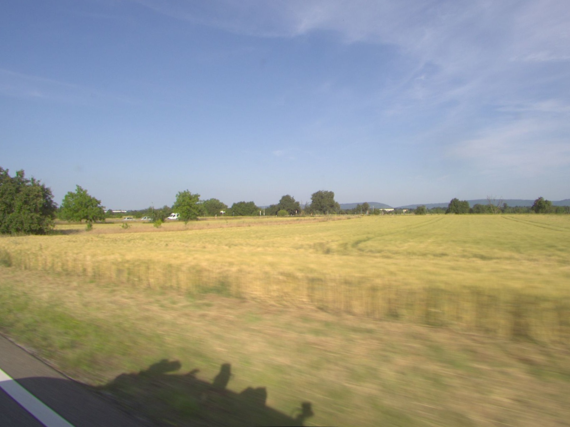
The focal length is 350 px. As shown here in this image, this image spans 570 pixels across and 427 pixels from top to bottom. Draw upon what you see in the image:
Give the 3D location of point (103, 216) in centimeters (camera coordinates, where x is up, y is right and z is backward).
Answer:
(-67, -3754, -7371)

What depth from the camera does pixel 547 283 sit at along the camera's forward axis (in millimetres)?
6078

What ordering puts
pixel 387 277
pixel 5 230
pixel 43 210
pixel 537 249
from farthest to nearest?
pixel 43 210 > pixel 5 230 > pixel 537 249 > pixel 387 277

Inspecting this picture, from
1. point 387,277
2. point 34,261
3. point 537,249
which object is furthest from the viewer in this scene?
point 537,249

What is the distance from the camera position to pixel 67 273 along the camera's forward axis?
35.1 ft

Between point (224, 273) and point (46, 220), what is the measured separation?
2740cm

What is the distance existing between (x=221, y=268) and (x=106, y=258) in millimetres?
4076

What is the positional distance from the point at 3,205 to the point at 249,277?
28960mm

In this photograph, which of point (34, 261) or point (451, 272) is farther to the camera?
point (34, 261)

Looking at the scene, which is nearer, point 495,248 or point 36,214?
point 495,248

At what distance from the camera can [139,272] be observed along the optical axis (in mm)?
9383

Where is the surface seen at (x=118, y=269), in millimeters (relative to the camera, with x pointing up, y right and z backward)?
(-1454, -4494, -9536)

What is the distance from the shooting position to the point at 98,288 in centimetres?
824

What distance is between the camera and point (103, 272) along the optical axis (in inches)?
390

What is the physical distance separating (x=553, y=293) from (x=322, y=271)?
3.69 meters

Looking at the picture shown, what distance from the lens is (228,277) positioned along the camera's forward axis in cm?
759

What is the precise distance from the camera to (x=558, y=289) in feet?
17.1

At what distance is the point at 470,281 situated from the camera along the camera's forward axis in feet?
19.0

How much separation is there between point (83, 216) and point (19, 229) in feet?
159

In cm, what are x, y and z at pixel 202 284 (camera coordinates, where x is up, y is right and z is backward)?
(-154, -183, -787)

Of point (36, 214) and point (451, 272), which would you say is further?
point (36, 214)

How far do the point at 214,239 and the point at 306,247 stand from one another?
7.72 m

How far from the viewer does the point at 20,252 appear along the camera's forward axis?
511 inches
